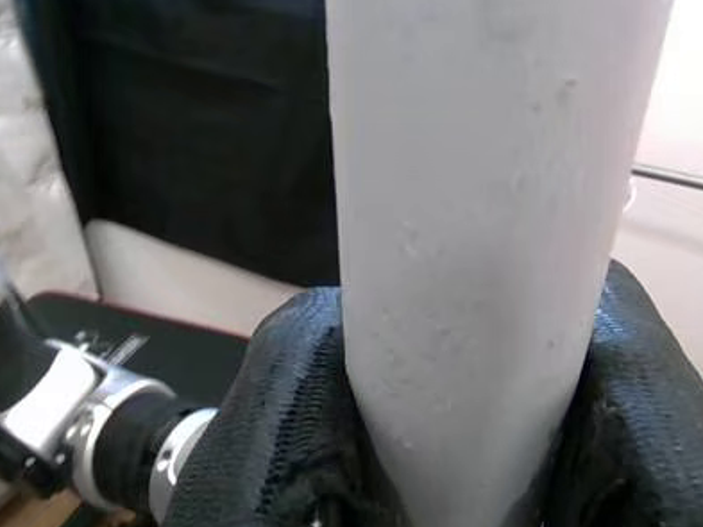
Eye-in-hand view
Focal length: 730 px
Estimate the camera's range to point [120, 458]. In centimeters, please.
32.2 centimeters
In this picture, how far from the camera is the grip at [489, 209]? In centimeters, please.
5.6 centimeters
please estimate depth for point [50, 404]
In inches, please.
13.0 inches
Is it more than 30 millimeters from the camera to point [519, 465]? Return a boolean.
True
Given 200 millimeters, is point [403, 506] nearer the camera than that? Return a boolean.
True
